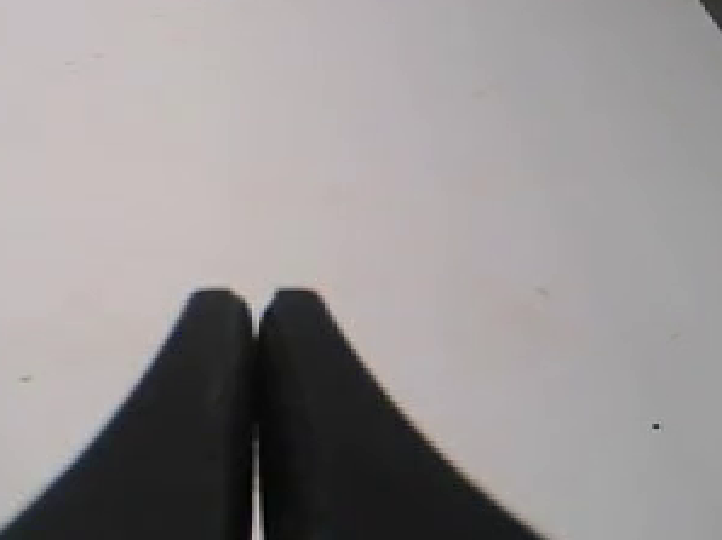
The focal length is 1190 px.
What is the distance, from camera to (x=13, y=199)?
413 mm

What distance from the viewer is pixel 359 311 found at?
0.399m

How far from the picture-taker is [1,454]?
33.0 cm

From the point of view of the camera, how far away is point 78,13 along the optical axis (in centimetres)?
51.9

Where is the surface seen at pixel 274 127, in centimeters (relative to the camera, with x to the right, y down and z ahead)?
(-3.4, -5.7, 47.3)

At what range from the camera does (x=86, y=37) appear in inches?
19.83

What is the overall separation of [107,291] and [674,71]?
0.986ft

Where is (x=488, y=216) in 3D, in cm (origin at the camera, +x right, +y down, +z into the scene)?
(4.7, -2.0, 45.1)

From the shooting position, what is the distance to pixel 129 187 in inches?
16.85

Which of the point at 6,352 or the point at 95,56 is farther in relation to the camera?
the point at 95,56

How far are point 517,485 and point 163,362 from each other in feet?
0.872

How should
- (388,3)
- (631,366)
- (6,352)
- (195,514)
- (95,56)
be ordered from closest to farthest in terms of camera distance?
(195,514) → (6,352) → (631,366) → (95,56) → (388,3)

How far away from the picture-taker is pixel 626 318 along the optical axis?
0.419 metres

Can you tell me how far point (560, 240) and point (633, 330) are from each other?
4.7 cm

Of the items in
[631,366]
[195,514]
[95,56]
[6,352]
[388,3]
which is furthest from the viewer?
[388,3]

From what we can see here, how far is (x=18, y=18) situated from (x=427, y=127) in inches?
7.34

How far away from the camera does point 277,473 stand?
3.72 inches

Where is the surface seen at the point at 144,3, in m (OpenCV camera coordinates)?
(-0.099, -0.122, 0.534)

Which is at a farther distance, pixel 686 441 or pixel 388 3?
pixel 388 3

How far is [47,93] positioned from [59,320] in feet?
0.433

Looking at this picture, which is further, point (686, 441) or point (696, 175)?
point (696, 175)

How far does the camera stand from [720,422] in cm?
38.8

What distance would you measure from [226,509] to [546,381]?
0.317 metres
